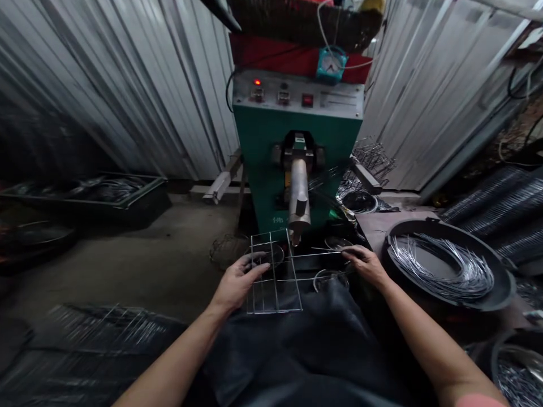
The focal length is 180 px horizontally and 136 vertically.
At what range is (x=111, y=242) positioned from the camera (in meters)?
1.412

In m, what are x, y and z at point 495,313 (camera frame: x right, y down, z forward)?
(0.646, 0.434, 0.365)

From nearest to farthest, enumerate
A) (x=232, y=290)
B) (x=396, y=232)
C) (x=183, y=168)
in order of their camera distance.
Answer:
(x=232, y=290)
(x=396, y=232)
(x=183, y=168)

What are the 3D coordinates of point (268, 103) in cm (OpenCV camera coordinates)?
(-0.2, -34.2, 49.1)

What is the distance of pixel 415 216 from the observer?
73.4 centimetres

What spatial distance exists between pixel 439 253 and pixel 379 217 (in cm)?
29.5

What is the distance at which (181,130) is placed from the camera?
3.981 ft

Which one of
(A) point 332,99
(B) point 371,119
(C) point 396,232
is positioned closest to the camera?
(A) point 332,99

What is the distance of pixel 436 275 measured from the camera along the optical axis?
0.463 meters

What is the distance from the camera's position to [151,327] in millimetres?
657

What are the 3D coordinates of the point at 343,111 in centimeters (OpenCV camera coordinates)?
(19.7, -33.8, 46.8)

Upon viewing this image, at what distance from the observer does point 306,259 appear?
0.972 m

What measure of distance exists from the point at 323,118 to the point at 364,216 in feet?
1.833

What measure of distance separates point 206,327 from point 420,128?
1.549 meters

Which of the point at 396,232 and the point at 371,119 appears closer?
the point at 396,232

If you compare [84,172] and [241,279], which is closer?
[241,279]

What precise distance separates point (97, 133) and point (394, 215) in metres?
1.758

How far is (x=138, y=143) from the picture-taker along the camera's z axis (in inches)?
52.88

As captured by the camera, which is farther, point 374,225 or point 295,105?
point 374,225

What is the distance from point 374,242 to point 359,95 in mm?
646

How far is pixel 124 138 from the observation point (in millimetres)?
1322

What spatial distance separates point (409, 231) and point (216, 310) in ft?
2.366

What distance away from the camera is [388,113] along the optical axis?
93.0cm
